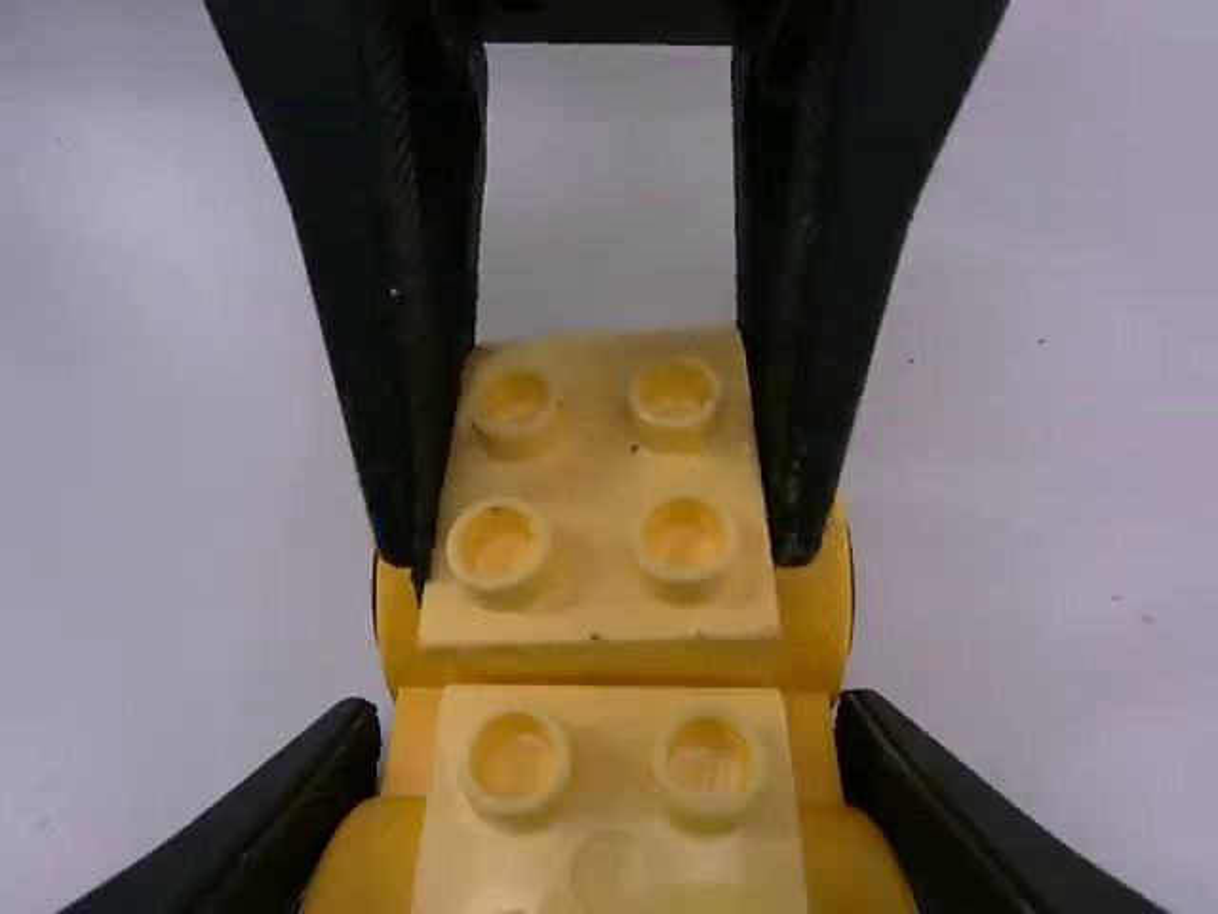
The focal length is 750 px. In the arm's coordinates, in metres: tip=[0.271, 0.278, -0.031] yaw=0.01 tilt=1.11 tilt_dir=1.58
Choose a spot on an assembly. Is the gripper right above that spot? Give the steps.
Assembly: pixel (600, 657)
Spot straight below the gripper: (616, 739)
Offset right in the image ≈ -0.001 m
Offset up in the image ≈ -0.004 m
Image right, in the arm's axes = (cos(yaw), sin(yaw)) = (cos(0.01), sin(0.01)) = (1.000, 0.010)
Image up, in the arm's axes = (-sin(yaw), cos(yaw)) = (-0.010, 1.000)
Move = offset right * image right + offset up * image up = -0.001 * (1.000, 0.010) + (-0.004) * (-0.010, 1.000) = (-0.001, -0.004) m
Goal = tip + move = (0.271, 0.278) + (-0.001, -0.004) = (0.270, 0.274) m
Distance to move = sqrt((-0.001)^2 + (-0.004)^2) = 0.004 m
Lined up (within 0.02 m)? 0.004 < 0.02, so yes
